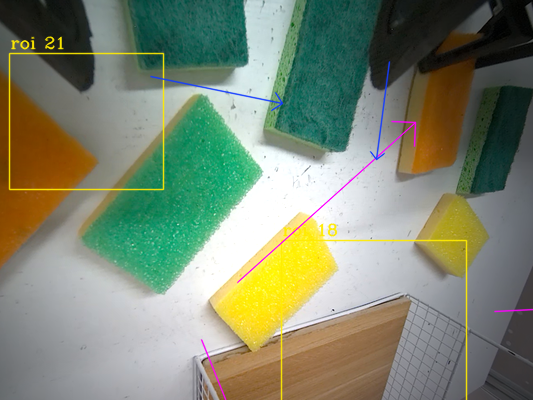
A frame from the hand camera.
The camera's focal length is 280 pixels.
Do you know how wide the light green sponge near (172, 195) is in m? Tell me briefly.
That'd be about 0.069m.
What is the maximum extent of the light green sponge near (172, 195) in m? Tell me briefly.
0.114m end to end.
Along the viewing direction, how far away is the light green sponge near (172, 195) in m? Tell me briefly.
0.186m, roughly.
